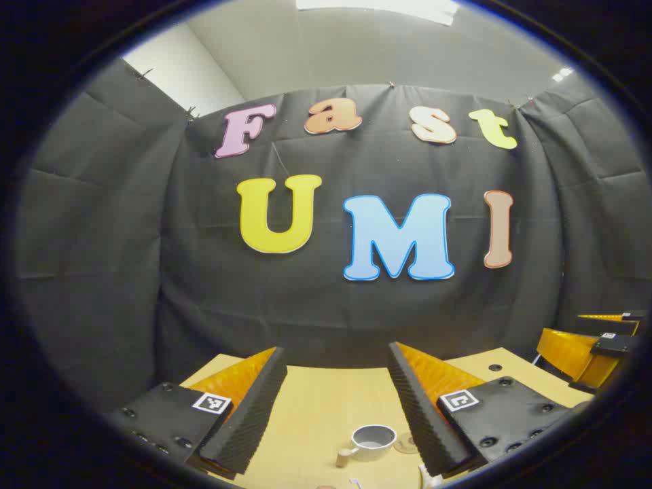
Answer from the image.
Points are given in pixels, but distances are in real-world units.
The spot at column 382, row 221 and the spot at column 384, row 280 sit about 23.4 centimetres from each other.
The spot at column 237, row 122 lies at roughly 83.9 centimetres from the camera.
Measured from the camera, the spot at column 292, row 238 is 77.6 centimetres away.
